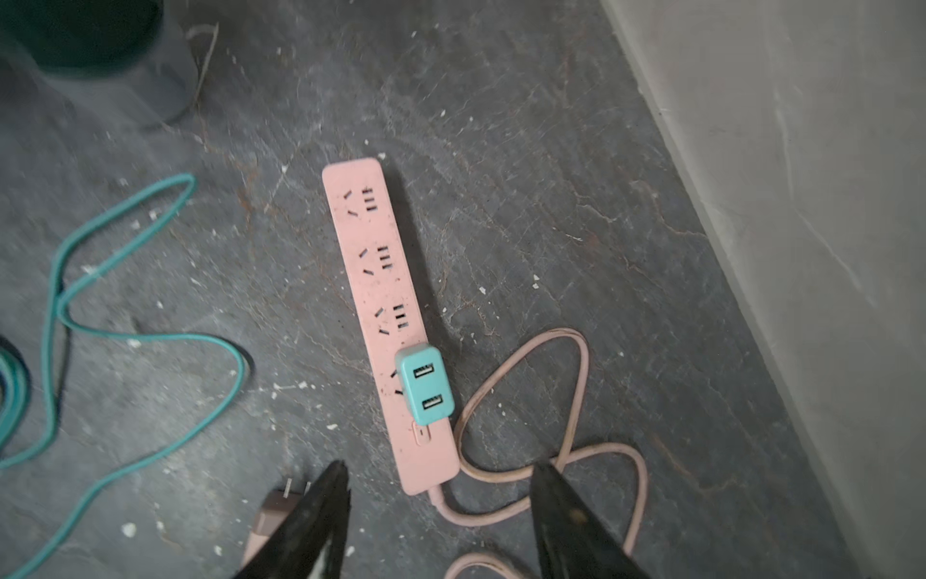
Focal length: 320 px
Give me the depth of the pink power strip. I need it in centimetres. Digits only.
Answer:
23.6
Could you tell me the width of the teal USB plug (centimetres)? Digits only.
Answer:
2.7
